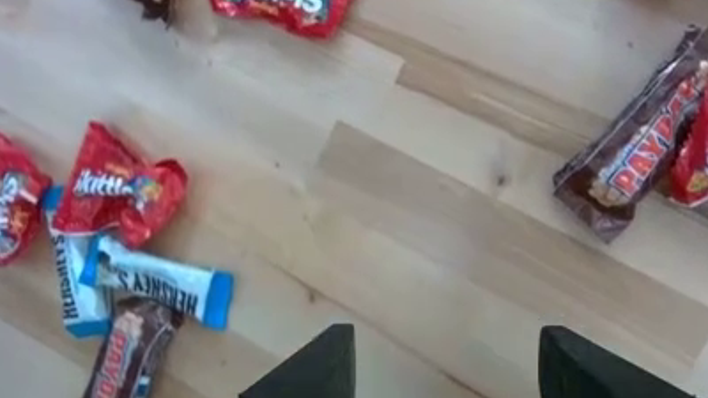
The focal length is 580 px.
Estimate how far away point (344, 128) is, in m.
0.312
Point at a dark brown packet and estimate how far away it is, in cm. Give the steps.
Pixel: (613, 172)
Edge pixels: (625, 106), (676, 152)
Apparent size = √((676 − 625)² + (152 − 106)²) = 69 px
Actual size ≈ 3.1 cm
Distance = focal length × actual size ÷ apparent size = 580 × 3.1 ÷ 69 = 26.1 cm
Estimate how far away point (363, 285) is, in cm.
31.5
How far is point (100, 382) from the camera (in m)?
0.329
